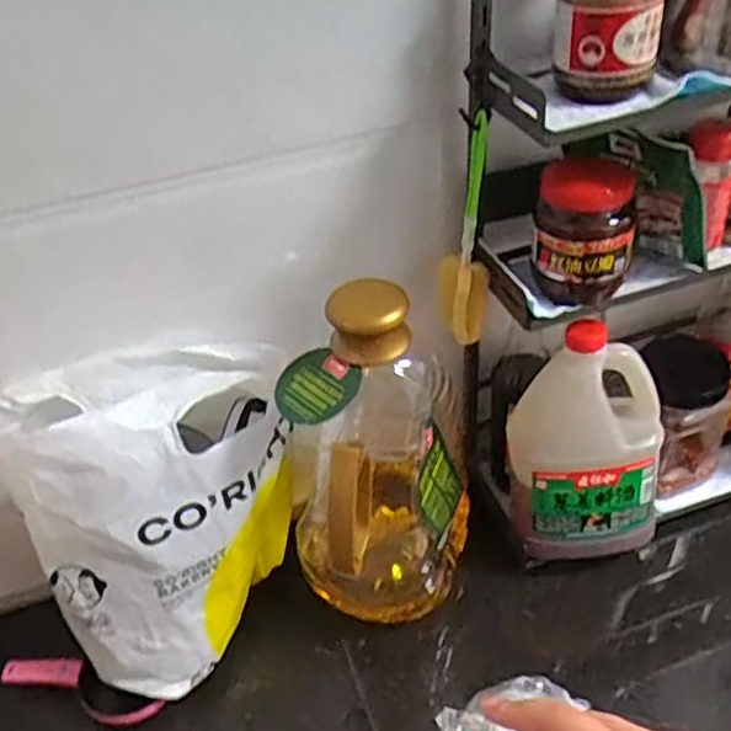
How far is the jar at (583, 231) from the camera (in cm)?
65.7
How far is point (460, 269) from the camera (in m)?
0.663
